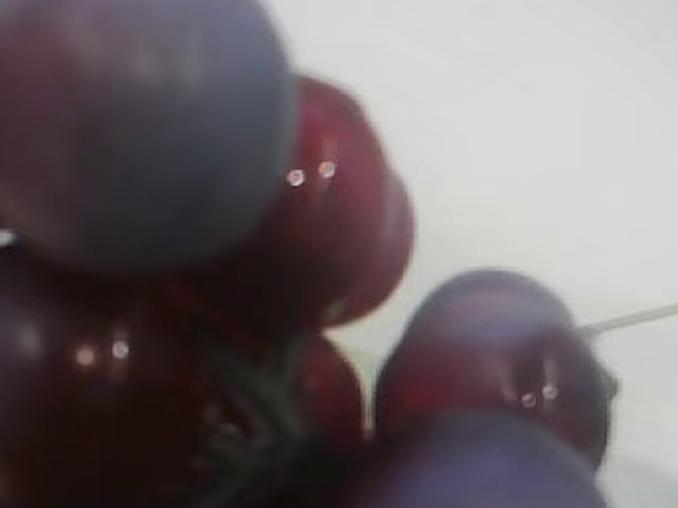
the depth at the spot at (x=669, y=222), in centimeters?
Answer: I'd estimate 37.8 cm.
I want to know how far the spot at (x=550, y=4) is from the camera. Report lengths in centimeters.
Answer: About 47.5 cm from the camera.
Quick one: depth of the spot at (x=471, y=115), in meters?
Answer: 0.408 m from the camera.
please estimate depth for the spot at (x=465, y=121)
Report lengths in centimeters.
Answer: It's 40.4 cm away.
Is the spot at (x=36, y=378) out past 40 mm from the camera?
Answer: Yes.
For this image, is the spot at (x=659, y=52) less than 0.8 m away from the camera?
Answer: Yes.
